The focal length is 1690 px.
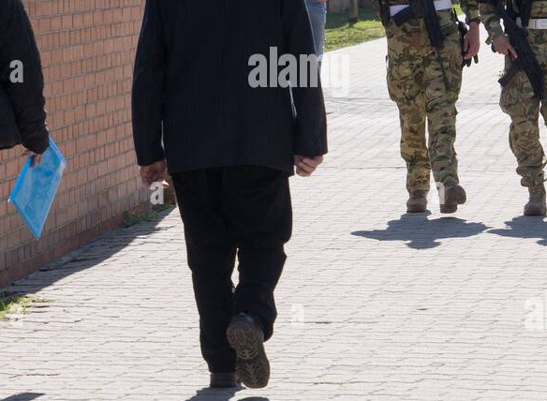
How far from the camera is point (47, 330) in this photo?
7684 millimetres

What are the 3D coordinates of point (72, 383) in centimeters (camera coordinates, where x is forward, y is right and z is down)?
(664, -78, 71)

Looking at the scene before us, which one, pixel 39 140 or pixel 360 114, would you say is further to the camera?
pixel 360 114

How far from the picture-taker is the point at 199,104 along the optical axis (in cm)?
626

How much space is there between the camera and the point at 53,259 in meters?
9.44

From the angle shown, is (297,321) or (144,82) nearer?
(144,82)

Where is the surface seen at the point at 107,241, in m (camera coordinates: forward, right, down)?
(10.10, -0.99, 0.24)

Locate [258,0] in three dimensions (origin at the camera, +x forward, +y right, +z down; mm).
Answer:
(6277, -54, -747)

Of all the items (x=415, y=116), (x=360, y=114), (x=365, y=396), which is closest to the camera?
(x=365, y=396)

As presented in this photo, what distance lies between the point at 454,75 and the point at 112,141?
217cm

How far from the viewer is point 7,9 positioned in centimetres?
648

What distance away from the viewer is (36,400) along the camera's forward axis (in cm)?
638

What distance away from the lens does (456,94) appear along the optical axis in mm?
10410

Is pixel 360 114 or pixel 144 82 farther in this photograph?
pixel 360 114

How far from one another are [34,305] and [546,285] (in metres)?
2.50

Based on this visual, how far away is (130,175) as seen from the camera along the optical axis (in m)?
11.0

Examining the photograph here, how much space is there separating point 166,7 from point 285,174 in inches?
30.2

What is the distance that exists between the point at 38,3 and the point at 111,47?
1.44 meters

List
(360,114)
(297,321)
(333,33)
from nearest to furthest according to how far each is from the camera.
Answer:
1. (297,321)
2. (360,114)
3. (333,33)

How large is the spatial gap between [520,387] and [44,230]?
365cm

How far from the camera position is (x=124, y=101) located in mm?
10911

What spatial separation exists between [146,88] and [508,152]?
7.75m

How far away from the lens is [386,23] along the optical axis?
33.8 ft
